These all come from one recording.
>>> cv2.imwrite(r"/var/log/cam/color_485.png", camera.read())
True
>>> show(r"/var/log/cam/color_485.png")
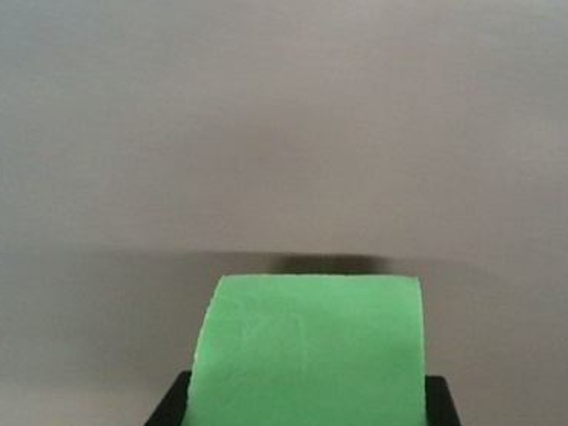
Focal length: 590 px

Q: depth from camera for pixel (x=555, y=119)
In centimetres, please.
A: 16.8
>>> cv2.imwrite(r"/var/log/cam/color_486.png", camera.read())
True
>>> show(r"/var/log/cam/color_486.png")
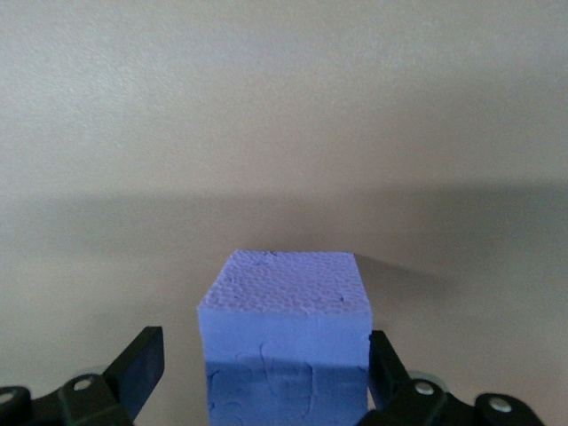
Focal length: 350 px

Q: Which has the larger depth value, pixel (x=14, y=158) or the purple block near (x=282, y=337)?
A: pixel (x=14, y=158)
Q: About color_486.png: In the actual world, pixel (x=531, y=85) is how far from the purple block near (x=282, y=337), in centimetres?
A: 14.4
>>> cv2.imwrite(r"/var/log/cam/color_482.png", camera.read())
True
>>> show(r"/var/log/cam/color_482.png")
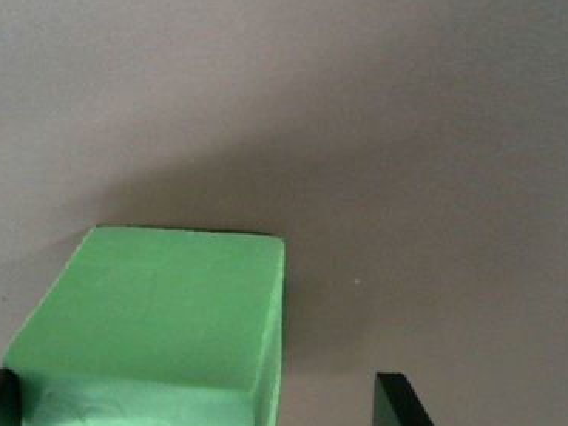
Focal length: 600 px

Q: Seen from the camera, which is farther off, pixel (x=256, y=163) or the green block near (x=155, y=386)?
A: pixel (x=256, y=163)
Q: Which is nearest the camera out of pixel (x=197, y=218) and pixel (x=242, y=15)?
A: pixel (x=242, y=15)
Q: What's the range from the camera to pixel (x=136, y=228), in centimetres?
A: 17.9
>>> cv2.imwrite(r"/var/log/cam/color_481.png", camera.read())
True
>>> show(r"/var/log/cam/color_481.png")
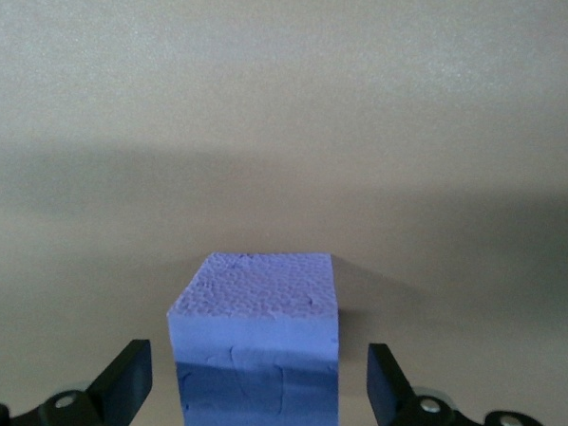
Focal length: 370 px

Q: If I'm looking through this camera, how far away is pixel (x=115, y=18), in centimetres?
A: 15.7
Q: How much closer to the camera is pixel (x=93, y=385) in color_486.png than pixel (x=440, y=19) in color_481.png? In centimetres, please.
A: 4.2
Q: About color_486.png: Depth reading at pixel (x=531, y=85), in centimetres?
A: 14.3
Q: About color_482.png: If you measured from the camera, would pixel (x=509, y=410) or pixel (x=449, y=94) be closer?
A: pixel (x=449, y=94)
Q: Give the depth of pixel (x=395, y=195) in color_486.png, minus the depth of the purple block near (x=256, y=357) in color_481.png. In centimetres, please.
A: 3.5
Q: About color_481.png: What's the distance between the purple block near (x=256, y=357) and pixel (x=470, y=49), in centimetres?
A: 14.6
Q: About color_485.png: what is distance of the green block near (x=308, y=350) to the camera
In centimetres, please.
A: 14.1
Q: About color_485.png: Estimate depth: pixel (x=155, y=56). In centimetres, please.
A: 17.7
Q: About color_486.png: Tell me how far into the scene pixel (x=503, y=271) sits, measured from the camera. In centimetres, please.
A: 16.0
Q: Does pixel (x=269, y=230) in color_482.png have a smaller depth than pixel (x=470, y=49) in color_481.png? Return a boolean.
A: False
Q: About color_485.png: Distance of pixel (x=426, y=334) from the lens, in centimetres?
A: 20.2
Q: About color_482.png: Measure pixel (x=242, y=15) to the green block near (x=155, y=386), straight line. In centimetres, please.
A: 9.2
